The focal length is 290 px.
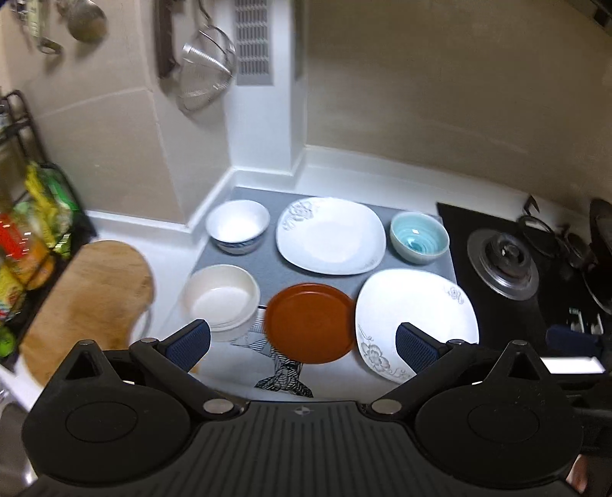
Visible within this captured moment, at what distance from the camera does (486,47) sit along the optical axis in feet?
1.330

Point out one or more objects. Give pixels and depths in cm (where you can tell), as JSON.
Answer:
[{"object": "cream bowl", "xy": [222, 296], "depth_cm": 44.8}, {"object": "wooden board", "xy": [88, 302], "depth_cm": 43.4}, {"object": "teal bowl", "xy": [419, 237], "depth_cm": 55.7}, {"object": "grey mat", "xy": [268, 268], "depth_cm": 51.2}, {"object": "brown round plate", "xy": [310, 323], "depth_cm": 42.6}, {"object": "bottle rack", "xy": [27, 245]}]

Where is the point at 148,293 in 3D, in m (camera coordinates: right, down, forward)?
(-0.275, 0.067, 0.455)

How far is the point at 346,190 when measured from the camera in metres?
0.677

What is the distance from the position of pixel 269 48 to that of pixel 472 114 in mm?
489

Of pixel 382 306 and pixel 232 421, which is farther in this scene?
pixel 382 306

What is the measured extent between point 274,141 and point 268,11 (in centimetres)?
28.7

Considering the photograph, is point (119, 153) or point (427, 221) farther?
point (427, 221)

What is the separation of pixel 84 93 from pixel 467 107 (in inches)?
31.03

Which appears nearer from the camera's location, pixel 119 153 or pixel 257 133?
pixel 119 153

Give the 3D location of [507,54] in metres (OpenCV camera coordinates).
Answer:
(0.466, -0.458, 0.394)

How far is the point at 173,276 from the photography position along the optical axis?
1.632 ft

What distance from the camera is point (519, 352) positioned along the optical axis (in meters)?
0.073

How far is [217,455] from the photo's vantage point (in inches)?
1.74

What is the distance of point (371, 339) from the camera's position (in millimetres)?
398

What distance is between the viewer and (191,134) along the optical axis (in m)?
0.445

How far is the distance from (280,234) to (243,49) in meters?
0.371

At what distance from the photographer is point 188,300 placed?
1.387ft
